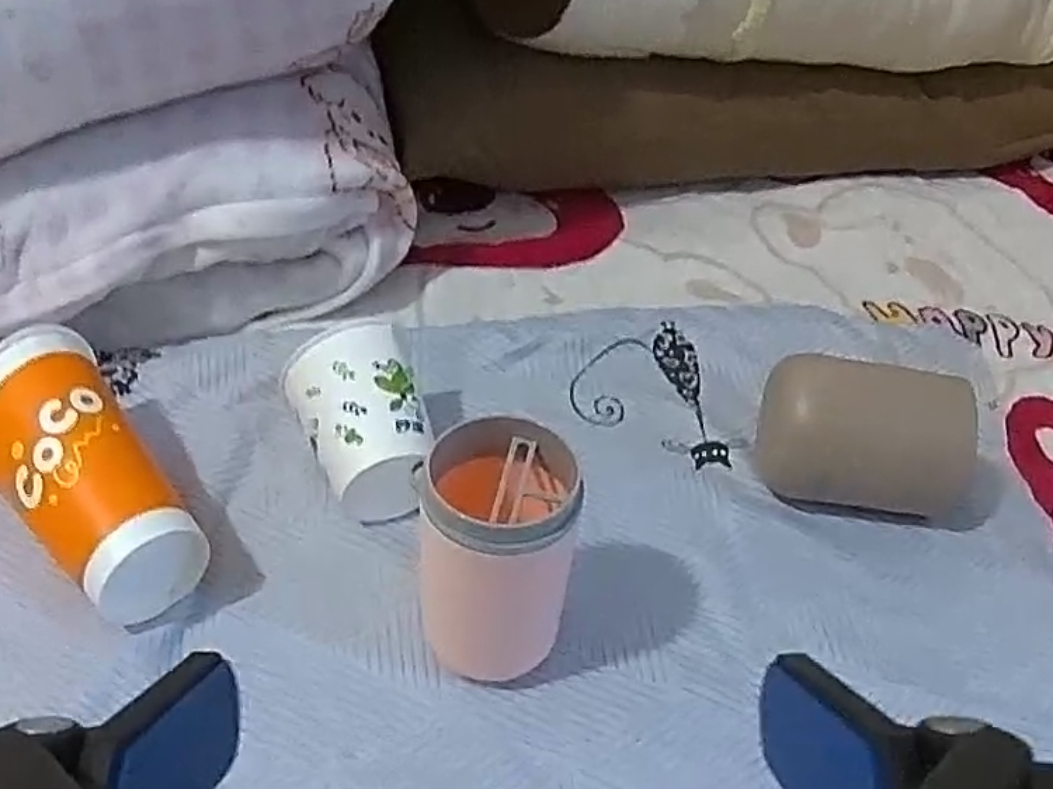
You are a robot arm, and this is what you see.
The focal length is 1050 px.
Input: If the orange paper cup at (51, 437) were pushed a little toward the left edge of the frame, would it get farther from the centre?
Output: Yes
Input: Scanning the picture left to right like English text, which would you reach first, the orange paper cup at (51, 437) or the small white cup at (354, 399)?
Output: The orange paper cup
Input: Suppose a robot drags the small white cup at (354, 399) a little to the right. Relative to the image, is that toward the centre or away from the centre?
Output: Toward the centre
